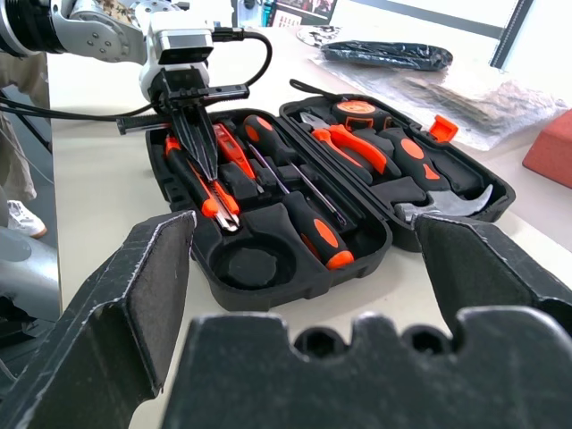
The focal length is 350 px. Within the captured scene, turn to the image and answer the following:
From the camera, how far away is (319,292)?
0.759 feet

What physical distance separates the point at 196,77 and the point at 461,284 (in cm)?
29.3

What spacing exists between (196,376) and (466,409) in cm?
3.2

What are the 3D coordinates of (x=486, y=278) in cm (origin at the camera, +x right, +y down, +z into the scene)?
(3.9, 1.3, 6.9)

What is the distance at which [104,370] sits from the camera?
6.0 centimetres

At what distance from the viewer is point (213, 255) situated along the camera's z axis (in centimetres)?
24.0

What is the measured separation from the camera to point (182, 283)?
0.09 meters

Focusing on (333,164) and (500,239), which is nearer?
(500,239)

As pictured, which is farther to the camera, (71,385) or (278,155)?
(278,155)

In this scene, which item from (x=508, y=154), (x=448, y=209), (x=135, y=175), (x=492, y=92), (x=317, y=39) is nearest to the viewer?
(x=448, y=209)

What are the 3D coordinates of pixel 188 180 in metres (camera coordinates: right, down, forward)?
(-0.078, -0.026, 0.293)

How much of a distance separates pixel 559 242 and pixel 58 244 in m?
0.42

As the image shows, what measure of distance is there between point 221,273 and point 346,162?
0.537ft

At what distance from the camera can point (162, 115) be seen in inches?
12.68

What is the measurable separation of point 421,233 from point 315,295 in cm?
14.2

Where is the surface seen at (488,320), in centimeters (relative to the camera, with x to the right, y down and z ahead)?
(3.0, 1.6, 5.2)

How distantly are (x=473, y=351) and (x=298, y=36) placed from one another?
83.7 cm

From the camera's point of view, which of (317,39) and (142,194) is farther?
(317,39)

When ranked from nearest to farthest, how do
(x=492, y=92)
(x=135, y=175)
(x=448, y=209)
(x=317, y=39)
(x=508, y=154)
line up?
(x=448, y=209)
(x=135, y=175)
(x=508, y=154)
(x=492, y=92)
(x=317, y=39)

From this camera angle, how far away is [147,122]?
317 mm

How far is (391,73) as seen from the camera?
608 mm

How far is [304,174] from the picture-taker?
0.33 meters

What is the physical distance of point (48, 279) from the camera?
1.399 feet
